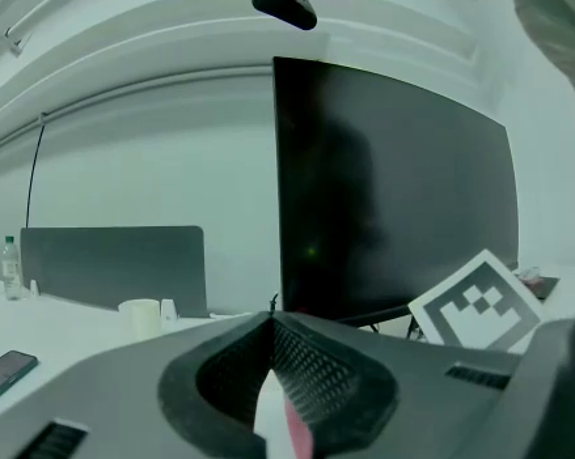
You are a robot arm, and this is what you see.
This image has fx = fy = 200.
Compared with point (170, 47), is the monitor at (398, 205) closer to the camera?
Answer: yes
